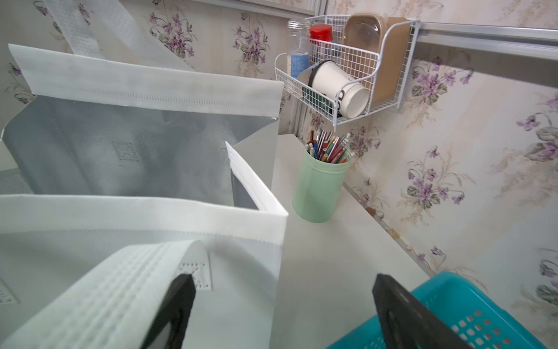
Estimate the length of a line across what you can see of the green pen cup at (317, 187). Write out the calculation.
True size ≈ 9.2 cm
Edge pixels: (298, 183), (339, 193)
Apparent size = √((339 - 298)² + (193 - 183)²) = 42 px
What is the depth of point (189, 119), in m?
0.206
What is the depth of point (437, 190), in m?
0.416
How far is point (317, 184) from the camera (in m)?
0.410
